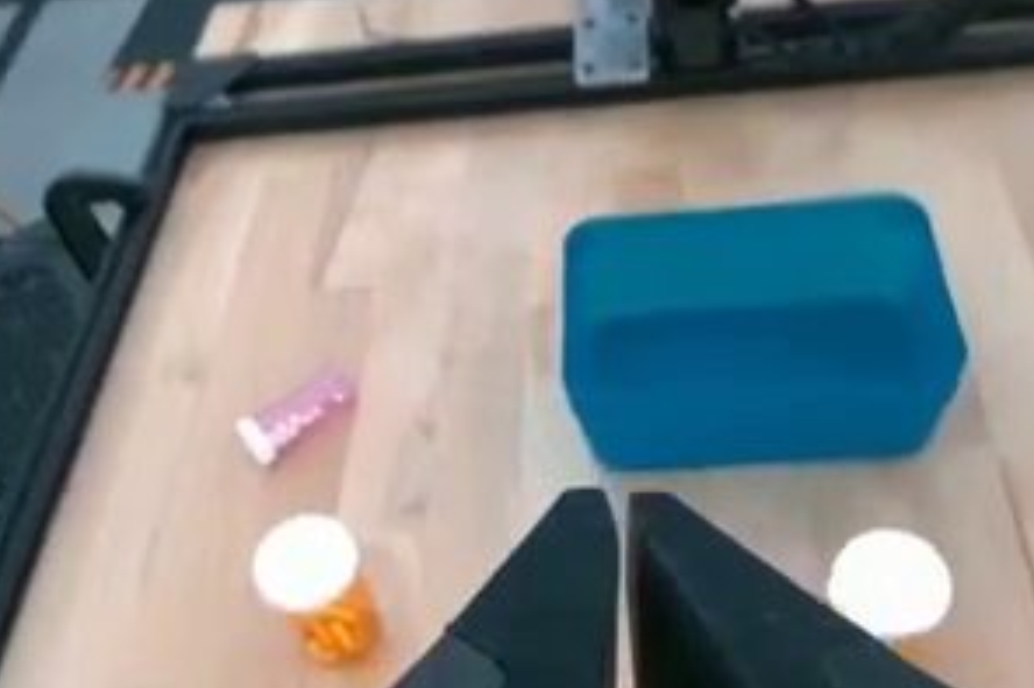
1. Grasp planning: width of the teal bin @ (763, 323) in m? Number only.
0.184
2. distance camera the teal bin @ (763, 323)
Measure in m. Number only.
0.603
